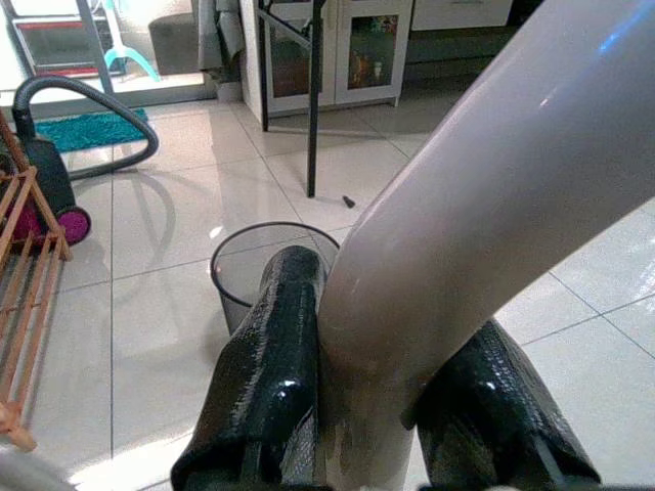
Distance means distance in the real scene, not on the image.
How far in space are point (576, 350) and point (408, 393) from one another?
0.941m

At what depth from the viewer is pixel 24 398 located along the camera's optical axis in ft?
2.440

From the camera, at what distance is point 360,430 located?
7.1 centimetres

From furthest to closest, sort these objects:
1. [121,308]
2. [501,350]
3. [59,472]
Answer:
1. [121,308]
2. [59,472]
3. [501,350]

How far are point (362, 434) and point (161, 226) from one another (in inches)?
47.11

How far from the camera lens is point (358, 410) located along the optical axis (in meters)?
0.067

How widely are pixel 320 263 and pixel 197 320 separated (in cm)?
87.0

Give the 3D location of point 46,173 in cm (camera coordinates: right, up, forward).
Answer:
(-67.8, 16.2, 101.2)

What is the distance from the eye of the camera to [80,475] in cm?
65.9

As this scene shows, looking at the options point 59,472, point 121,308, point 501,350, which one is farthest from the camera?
point 121,308

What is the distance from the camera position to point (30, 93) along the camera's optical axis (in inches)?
39.73

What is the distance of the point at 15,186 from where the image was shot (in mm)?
894

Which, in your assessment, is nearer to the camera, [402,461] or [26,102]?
[402,461]

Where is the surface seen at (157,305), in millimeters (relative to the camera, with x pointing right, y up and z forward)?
(-378, -146, 932)

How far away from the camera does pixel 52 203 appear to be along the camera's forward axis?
40.72 inches

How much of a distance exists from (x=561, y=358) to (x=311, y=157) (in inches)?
31.49

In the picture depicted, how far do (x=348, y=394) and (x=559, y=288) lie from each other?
1070 millimetres

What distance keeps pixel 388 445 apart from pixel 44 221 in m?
1.177

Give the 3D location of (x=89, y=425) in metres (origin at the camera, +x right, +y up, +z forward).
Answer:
(-0.409, -0.321, 0.721)

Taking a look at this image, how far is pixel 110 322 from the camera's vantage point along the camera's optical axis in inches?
35.20

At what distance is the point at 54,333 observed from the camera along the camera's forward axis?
2.865ft

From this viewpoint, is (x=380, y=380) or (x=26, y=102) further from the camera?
(x=26, y=102)

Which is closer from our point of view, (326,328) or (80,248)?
(326,328)
